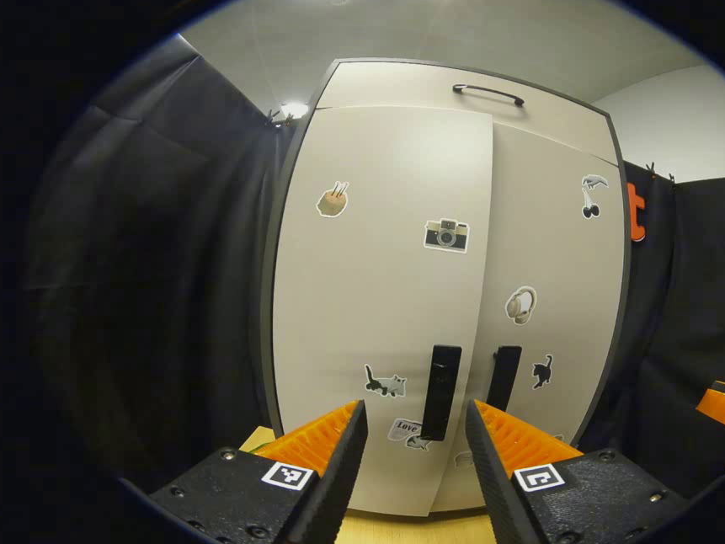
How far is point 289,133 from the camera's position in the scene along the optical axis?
809 millimetres

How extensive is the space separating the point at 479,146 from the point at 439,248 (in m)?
0.111

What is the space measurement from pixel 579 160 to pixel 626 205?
0.309 feet

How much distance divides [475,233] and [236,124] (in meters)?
0.797

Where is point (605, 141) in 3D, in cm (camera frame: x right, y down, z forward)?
(30.2, -21.0, 20.5)

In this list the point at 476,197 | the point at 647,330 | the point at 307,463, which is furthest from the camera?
the point at 647,330

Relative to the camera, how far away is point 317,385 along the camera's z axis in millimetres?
218

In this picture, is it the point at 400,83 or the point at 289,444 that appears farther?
the point at 400,83

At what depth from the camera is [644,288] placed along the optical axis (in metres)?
0.607

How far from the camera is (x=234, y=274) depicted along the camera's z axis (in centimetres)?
70.1

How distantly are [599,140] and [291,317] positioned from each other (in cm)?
43.2

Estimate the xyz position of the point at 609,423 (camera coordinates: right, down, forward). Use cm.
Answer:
(107.2, 79.4, 63.3)

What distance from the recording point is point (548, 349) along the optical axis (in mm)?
206

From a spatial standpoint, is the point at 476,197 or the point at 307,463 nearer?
the point at 307,463

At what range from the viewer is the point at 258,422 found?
2.218 ft

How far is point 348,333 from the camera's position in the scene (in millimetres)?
212

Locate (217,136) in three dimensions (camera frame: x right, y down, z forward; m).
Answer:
(-0.425, -0.417, 0.576)

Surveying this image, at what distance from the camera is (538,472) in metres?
0.047

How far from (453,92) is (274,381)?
0.386 m

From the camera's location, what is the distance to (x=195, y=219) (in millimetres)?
579

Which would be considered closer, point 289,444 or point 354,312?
point 289,444

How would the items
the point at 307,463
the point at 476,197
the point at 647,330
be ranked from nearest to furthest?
the point at 307,463, the point at 476,197, the point at 647,330

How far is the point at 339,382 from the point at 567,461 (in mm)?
192
